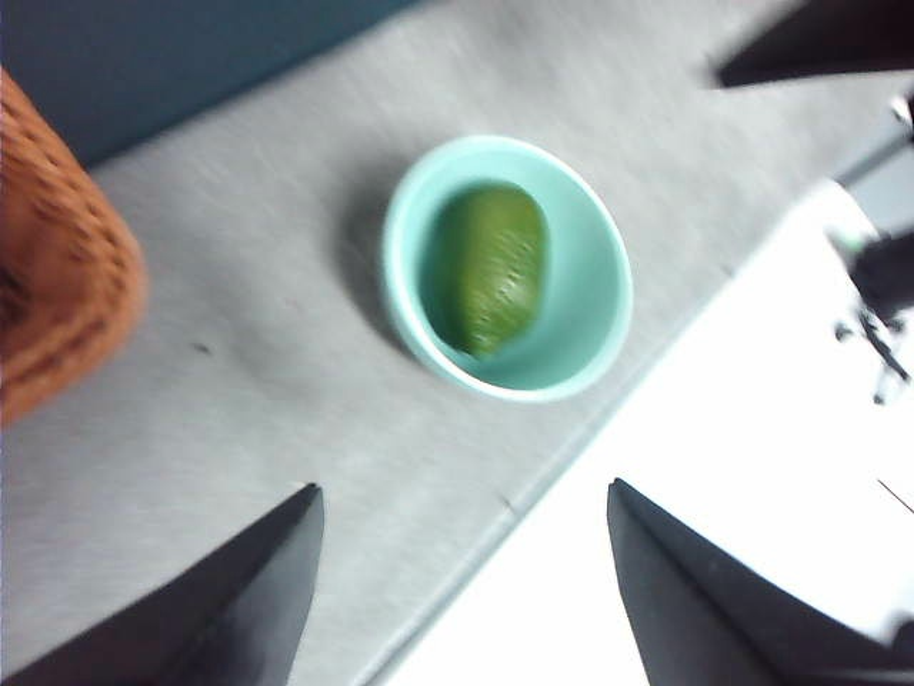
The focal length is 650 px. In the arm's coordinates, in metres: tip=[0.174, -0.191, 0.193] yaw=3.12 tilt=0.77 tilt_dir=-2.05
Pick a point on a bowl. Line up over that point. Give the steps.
Bowl: pixel (593, 286)
Spot straight below the gripper: (310, 531)
Offset right in the image ≈ 0.125 m
Offset up in the image ≈ 0.117 m
Image right, in the arm's axes = (cos(yaw), sin(yaw)) = (cos(3.12), sin(3.12)) = (-1.000, 0.022)
Image up, in the arm's axes = (-sin(yaw), cos(yaw)) = (-0.022, -1.000)
Move = offset right · image right + offset up · image up = 0.125 · (-1.000, 0.022) + 0.117 · (-0.022, -1.000) = (-0.128, -0.114) m
Goal = tip + move = (0.174, -0.191) + (-0.128, -0.114) = (0.046, -0.305) m
Distance to move = √((-0.128)² + (-0.114)²) = 0.171 m
Lined up before the move (within 0.02 m)? 0.171 ≥ 0.02, so no
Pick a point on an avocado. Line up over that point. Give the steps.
Avocado: pixel (493, 266)
Spot straight below the gripper: (310, 531)
Offset right in the image ≈ 0.065 m
Offset up in the image ≈ 0.113 m
Image right, in the arm's axes = (cos(yaw), sin(yaw)) = (cos(3.12), sin(3.12)) = (-1.000, 0.022)
Image up, in the arm's axes = (-sin(yaw), cos(yaw)) = (-0.022, -1.000)
Move = offset right · image right + offset up · image up = 0.065 · (-1.000, 0.022) + 0.113 · (-0.022, -1.000) = (-0.067, -0.112) m
Goal = tip + move = (0.174, -0.191) + (-0.067, -0.112) = (0.107, -0.303) m
Distance to move = √((-0.067)² + (-0.112)²) = 0.131 m
Lined up before the move (within 0.02 m)? 0.131 ≥ 0.02, so no
